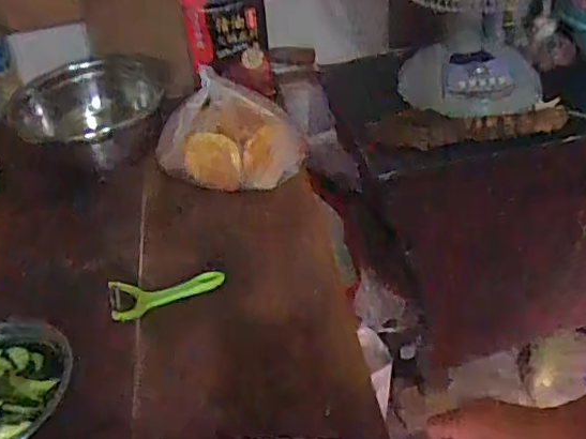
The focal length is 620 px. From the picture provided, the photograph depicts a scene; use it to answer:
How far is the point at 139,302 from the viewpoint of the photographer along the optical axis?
0.772 meters

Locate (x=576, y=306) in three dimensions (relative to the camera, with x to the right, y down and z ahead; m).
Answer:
(0.596, 0.184, 1.348)

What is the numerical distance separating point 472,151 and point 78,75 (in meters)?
0.699

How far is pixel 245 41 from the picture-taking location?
113.1cm

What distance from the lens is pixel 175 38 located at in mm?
1146

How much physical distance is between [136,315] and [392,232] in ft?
2.096

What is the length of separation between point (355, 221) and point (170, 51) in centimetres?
50.7

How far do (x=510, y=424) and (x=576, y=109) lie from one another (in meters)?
0.726

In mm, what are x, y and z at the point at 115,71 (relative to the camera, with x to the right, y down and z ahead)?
(-327, -273, 1129)

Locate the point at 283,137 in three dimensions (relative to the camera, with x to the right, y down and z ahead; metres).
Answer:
(-0.015, -0.126, 0.956)

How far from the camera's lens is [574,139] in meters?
1.039

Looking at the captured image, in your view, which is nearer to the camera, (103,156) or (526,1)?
(103,156)

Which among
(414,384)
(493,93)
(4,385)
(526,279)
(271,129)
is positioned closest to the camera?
(4,385)

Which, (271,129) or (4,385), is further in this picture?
(271,129)

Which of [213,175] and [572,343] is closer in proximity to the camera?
[213,175]

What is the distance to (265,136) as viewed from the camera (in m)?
0.937

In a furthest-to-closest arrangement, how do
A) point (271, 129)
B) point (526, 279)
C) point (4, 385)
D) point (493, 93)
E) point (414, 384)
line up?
point (414, 384), point (526, 279), point (493, 93), point (271, 129), point (4, 385)

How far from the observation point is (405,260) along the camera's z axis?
1.268m

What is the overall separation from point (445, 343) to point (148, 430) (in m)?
0.872

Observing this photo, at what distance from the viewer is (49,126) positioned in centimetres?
106.1

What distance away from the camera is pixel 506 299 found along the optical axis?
4.340ft

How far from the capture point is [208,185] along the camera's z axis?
0.971 meters

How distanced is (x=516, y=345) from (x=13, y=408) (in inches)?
43.62
